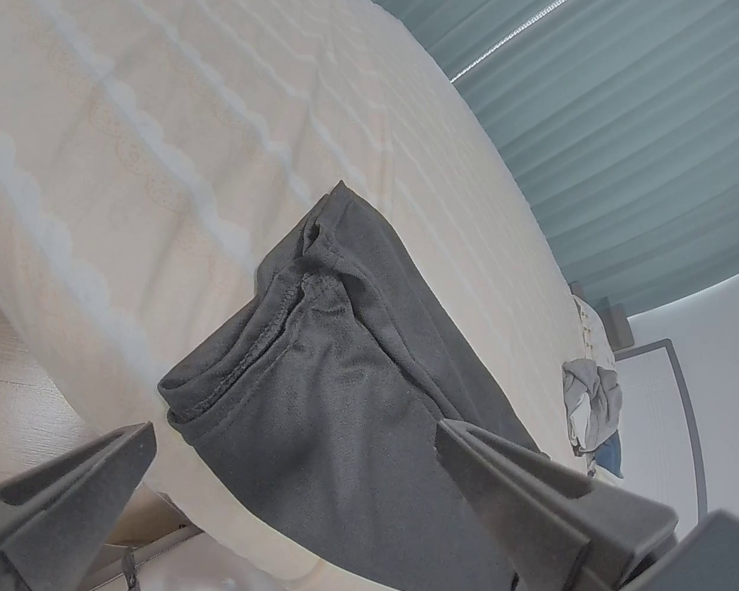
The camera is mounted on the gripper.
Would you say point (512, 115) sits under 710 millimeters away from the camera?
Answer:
No
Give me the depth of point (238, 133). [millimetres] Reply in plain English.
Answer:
Close to 175 millimeters.
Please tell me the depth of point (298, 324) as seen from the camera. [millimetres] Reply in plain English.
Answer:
Roughly 159 millimeters from the viewpoint.
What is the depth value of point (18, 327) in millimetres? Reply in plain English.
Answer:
Estimated at 86 millimeters.
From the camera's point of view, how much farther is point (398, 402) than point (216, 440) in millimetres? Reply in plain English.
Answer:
Around 86 millimeters deeper.
